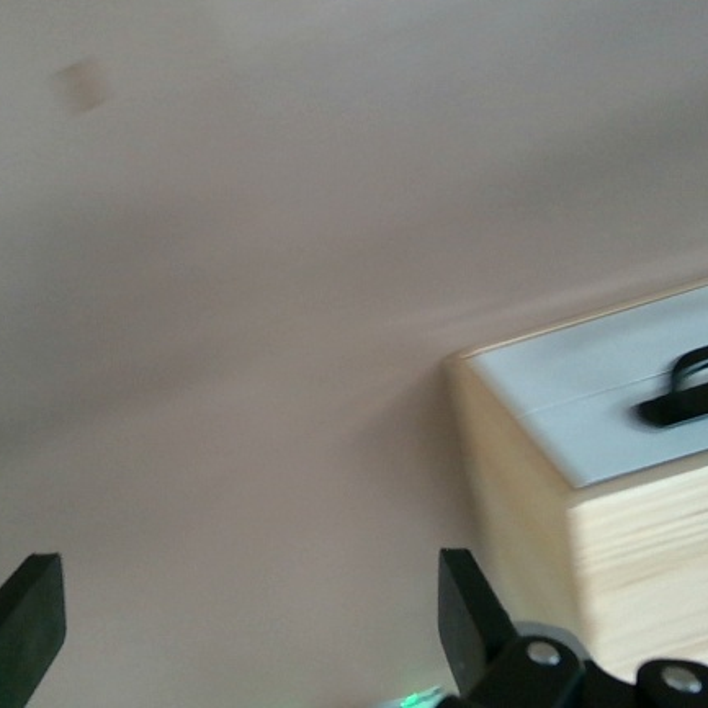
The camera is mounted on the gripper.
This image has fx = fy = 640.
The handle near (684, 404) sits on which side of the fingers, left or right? Right
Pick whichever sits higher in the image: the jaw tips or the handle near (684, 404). The handle near (684, 404)
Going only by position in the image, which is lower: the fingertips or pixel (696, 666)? Pixel (696, 666)
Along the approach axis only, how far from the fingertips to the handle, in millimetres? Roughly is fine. 205 mm
